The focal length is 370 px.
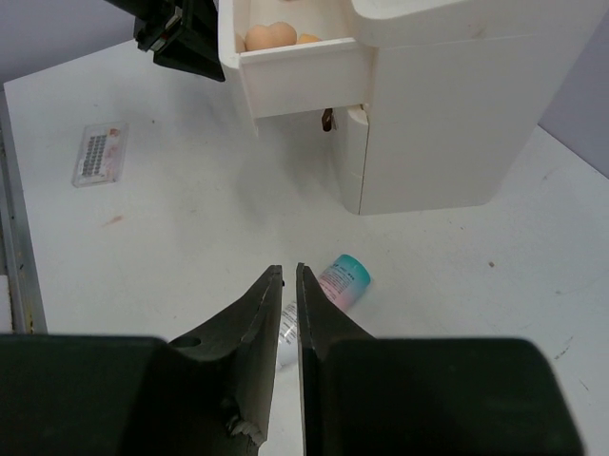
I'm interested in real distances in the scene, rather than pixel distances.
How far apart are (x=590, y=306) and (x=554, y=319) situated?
45 mm

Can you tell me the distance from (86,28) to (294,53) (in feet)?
2.050

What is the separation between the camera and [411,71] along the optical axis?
29.6 centimetres

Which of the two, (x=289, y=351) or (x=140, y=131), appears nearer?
(x=289, y=351)

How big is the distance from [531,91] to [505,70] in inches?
1.57

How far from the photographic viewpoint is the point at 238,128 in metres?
0.570

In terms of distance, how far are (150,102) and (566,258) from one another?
0.640 m

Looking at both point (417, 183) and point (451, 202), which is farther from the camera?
point (451, 202)

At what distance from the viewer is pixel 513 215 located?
0.464 m

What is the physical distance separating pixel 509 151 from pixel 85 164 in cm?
56.4

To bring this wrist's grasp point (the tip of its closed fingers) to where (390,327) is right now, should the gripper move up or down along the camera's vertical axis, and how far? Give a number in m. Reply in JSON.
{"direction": "down", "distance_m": 0.084}

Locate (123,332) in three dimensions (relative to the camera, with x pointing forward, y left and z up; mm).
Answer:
(412, 202, -110)

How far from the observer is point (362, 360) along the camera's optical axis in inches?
1.45

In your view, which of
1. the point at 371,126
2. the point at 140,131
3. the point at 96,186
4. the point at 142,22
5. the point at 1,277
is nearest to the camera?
the point at 371,126

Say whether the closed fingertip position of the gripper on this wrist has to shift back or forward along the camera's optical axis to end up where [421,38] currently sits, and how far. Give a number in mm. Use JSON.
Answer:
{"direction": "forward", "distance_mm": 123}

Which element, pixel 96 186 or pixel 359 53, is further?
pixel 96 186

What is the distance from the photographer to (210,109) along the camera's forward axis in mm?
597

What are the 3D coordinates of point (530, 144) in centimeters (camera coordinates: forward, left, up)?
(52.4, -32.0, 12.6)

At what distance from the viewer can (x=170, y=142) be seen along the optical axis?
563 mm

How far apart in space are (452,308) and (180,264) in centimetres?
32.0

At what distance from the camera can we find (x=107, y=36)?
0.715m

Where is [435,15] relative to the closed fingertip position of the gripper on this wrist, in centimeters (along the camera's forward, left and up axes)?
(11.1, -9.8, 17.0)

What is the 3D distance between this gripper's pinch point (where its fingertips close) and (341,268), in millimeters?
248

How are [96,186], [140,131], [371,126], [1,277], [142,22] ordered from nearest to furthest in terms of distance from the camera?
[371,126], [142,22], [1,277], [96,186], [140,131]

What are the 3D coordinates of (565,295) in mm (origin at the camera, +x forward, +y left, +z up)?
(407, -288, -69)

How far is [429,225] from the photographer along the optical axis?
1.520ft

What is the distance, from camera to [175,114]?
59.5 centimetres
